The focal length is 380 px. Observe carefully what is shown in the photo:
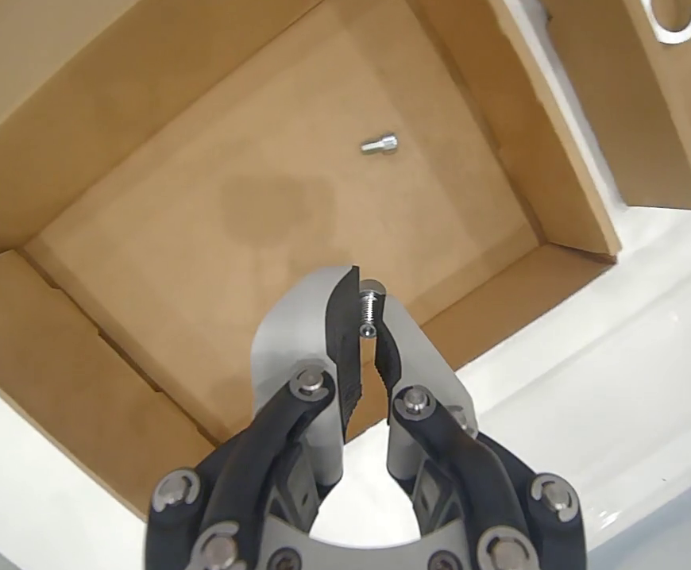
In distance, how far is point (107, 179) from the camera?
242 millimetres

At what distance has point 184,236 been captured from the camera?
25.3 centimetres

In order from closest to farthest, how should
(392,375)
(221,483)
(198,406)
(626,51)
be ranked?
(221,483) < (392,375) < (626,51) < (198,406)

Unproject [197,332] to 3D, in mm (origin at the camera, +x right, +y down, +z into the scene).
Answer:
(-103, 33, 267)

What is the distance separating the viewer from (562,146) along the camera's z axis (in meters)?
0.18

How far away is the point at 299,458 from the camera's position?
0.263ft

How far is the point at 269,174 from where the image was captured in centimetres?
24.6

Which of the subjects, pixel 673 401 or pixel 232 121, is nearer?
pixel 232 121

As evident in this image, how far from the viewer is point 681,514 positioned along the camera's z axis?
33.7 cm

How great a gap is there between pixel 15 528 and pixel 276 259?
32.5cm

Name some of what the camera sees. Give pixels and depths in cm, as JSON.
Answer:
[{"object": "small silver bolt", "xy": [367, 313], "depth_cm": 12.1}]

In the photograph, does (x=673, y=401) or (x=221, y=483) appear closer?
(x=221, y=483)

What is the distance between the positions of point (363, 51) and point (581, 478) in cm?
38.4

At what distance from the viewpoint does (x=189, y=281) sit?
0.26 meters

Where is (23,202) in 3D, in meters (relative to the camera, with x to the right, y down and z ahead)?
(-0.186, -0.048, 0.221)

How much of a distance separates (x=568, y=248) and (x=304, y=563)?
243mm

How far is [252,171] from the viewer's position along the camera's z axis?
245 mm

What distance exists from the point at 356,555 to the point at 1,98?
0.25 meters
